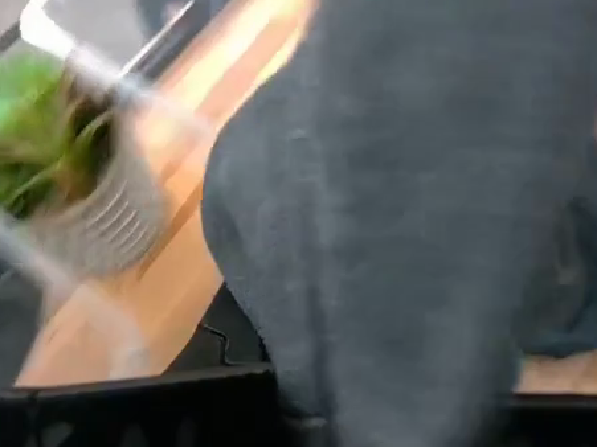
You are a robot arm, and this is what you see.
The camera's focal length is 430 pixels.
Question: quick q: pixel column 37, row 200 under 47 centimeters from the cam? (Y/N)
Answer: Y

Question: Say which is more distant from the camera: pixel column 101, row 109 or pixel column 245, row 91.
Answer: pixel column 245, row 91

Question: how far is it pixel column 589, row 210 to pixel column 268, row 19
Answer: around 40.9 centimeters

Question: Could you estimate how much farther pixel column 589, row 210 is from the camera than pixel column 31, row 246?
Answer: around 10.2 centimeters

